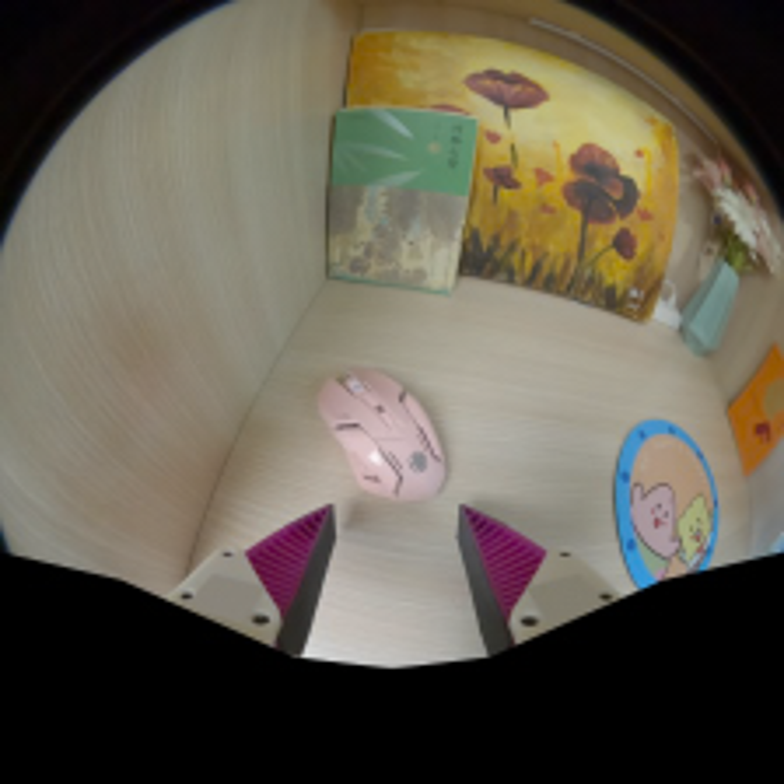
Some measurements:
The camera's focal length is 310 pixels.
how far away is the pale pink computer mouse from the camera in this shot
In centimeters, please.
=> The camera's distance to the pale pink computer mouse comes out to 19.5 centimeters.
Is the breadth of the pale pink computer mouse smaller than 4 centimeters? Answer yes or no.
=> No
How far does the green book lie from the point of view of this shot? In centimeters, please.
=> In camera coordinates, the green book has a depth of 28.7 centimeters.
